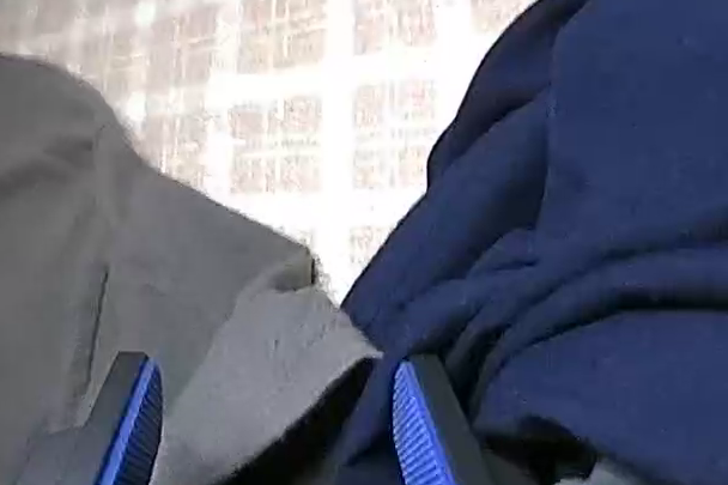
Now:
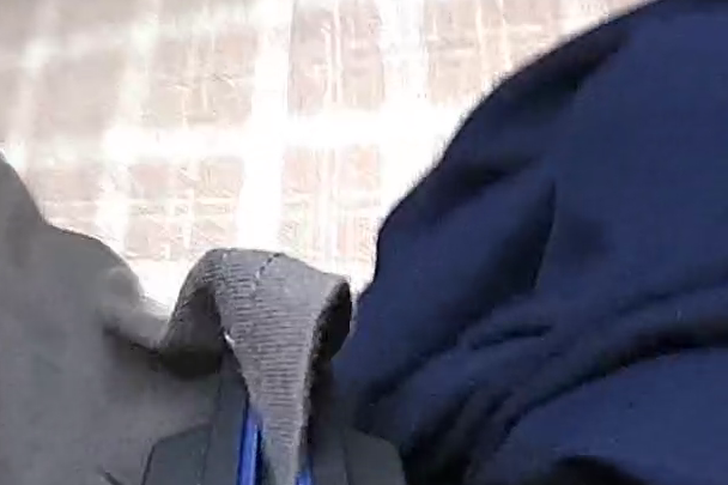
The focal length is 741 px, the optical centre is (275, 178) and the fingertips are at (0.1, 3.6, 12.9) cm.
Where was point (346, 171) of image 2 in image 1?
[405, 104]
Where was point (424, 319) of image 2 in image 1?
[438, 248]
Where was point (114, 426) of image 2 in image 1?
[223, 337]
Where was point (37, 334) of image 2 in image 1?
[145, 267]
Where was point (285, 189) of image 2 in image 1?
[356, 123]
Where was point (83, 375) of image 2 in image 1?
[191, 299]
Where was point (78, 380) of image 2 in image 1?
[187, 304]
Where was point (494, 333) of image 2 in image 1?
[498, 251]
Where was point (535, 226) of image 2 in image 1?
[532, 166]
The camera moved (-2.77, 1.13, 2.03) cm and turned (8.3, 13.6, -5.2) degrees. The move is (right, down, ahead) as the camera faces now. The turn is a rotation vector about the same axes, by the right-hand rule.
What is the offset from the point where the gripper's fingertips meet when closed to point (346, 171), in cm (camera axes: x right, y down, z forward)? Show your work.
In image 1: (405, 104)
Lens distortion: small
Corrected for the turn = (405, 104) rotated by (-8.3, -13.6, 5.2) degrees = (229, 216)
Shift in x = 229 - 346 = -117 px
Pixels from centre = 229 - 275 = -46 px
Depth = (focal length * move right - pixels from centre * move ahead) / shift = (741 * (-2.77) - (-46) * 2.03) / (-117) = (-2052.57 - (-93.38)) / (-117) = -1959.19 / (-117) = 16.7 cm
Right of the camera = (x - centre x) * depth / focal length = (346 - 275) * 16.7 / 741 = 1.6 cm
Down from the camera = (y - centre y) * depth / focal length = (171 - 178) * 16.7 / 741 = -0.2 cm
From the fingertips = (right, down, depth) - fingertips = (1.6, -0.2, 16.7) - (0.1, 3.6, 12.9) = (1.5, -3.8, 3.8) cm
Between the fingers? no
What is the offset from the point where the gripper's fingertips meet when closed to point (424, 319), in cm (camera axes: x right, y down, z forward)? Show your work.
In image 1: (438, 248)
Lens distortion: small
Corrected for the turn = (438, 248) rotated by (-8.3, -13.6, 5.2) degrees = (249, 363)
Shift in x = 249 - 424 = -175 px
Pixels from centre = 249 - 275 = -26 px
Depth = (focal length * move right - pixels from centre * move ahead) / shift = (741 * (-2.77) - (-26) * 2.03) / (-175) = (-2052.57 - (-52.78)) / (-175) = -1999.79 / (-175) = 11.4 cm
Right of the camera = (x - centre x) * depth / focal length = (424 - 275) * 11.4 / 741 = 2.3 cm
Down from the camera = (y - centre y) * depth / focal length = (319 - 178) * 11.4 / 741 = 2.2 cm
From the fingertips = (right, down, depth) - fingertips = (2.3, 2.2, 11.4) - (0.1, 3.6, 12.9) = (2.2, -1.4, -1.5) cm
Between the fingers? maybe
